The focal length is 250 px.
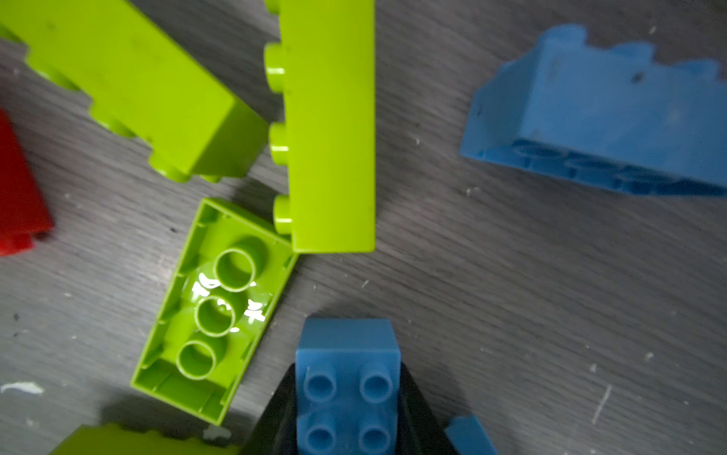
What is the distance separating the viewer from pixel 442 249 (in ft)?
0.298

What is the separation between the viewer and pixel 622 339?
96 millimetres

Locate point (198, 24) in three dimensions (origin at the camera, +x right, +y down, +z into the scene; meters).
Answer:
(-0.046, -0.059, 0.079)

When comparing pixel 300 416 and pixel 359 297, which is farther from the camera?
pixel 359 297

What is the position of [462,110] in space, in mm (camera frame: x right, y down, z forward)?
(38, -36, 84)

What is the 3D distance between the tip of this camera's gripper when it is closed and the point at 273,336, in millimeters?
30

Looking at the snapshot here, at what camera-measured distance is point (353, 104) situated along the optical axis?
5.4 cm

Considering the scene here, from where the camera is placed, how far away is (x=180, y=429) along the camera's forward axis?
10.1 centimetres

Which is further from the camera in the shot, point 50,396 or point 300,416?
point 50,396

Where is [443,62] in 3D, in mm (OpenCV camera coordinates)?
(31, -50, 82)

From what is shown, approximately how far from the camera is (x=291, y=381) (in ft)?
0.260

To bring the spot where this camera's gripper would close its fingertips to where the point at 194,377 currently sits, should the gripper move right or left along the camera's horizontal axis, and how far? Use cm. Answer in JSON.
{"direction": "left", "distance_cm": 4.9}

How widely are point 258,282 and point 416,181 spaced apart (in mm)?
62

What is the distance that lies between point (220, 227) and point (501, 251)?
97mm

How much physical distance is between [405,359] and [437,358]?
0.48 inches

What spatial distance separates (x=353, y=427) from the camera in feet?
0.253

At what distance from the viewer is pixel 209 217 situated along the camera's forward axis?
79 millimetres

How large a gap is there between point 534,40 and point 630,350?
111 mm

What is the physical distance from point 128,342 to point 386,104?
123 mm

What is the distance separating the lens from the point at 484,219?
89 millimetres

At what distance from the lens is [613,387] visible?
0.100m

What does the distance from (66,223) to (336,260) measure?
95mm

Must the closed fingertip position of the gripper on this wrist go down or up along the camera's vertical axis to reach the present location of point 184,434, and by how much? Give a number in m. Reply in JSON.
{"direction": "down", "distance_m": 0.026}

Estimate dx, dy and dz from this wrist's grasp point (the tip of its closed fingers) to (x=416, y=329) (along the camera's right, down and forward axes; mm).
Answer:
(27, -15, 1)
